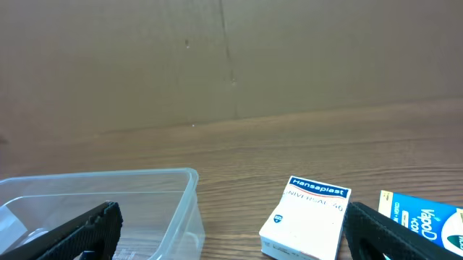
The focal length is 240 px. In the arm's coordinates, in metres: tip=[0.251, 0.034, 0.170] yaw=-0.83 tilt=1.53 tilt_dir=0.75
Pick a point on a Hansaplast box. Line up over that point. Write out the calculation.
Hansaplast box: pixel (307, 217)
Spot straight below the gripper: below the picture
Offset right in the picture ~ 0.063 m
Offset up in the picture ~ 0.122 m
Picture right, in the arm's axes = (cos(yaw), sin(yaw)) = (cos(-0.83), sin(-0.83)) = (0.675, -0.738)
Picture up, in the arm's axes = (-sin(yaw), cos(yaw)) = (0.738, 0.675)
Move = offset right * picture right + offset up * picture up = 0.063 * (0.675, -0.738) + 0.122 * (0.738, 0.675) = (0.133, 0.036) m
Goal = tip + move = (0.251, 0.034) + (0.133, 0.036) = (0.384, 0.070) m
Length of the move = sqrt(0.133**2 + 0.036**2) = 0.138 m
Lined up before moving (within 0.02 m)? 0.138 >= 0.02, so no
